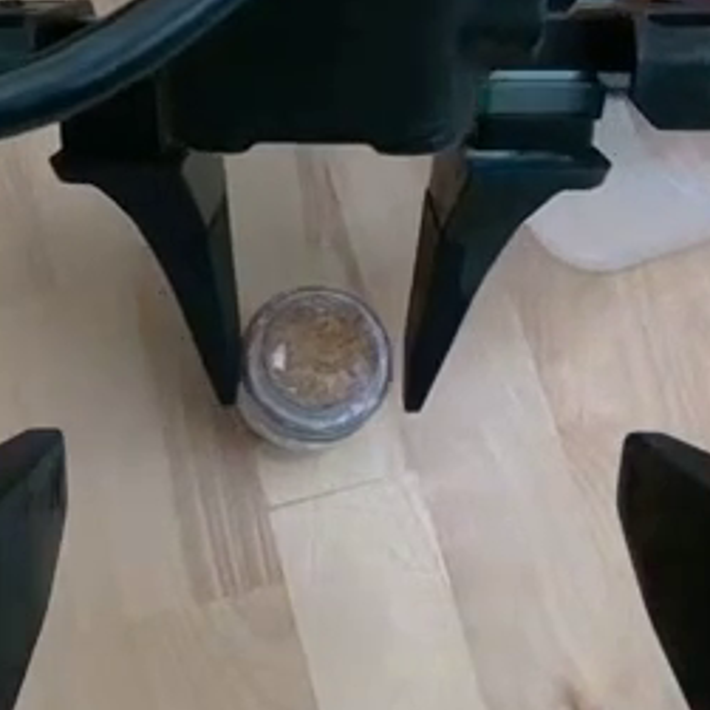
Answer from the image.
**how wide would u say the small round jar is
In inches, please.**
1.5 inches.

